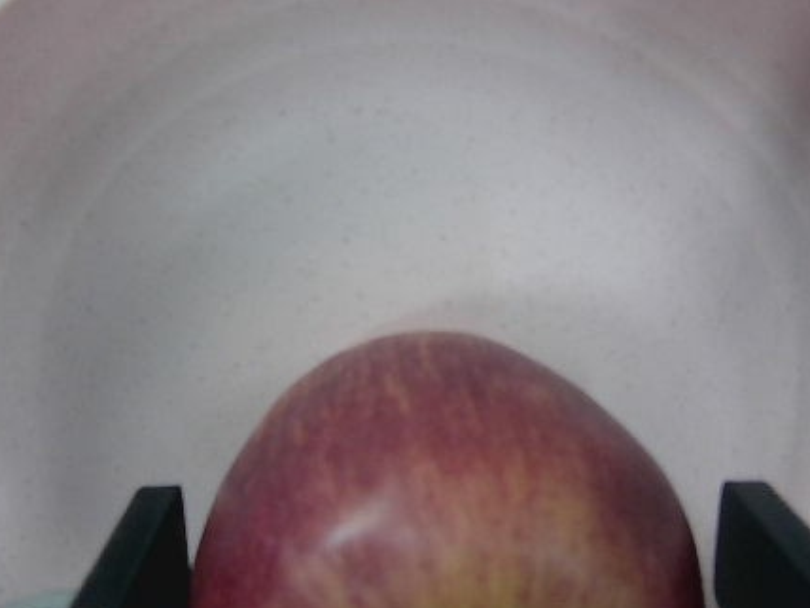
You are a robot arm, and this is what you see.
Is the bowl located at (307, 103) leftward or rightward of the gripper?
left
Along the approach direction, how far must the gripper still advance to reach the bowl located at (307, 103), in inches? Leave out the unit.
0.3
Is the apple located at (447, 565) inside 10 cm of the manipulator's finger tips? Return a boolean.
true
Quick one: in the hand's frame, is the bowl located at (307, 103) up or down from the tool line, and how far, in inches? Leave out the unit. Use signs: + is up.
2.8
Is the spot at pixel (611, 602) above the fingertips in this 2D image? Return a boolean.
false
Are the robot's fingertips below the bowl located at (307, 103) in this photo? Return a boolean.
true
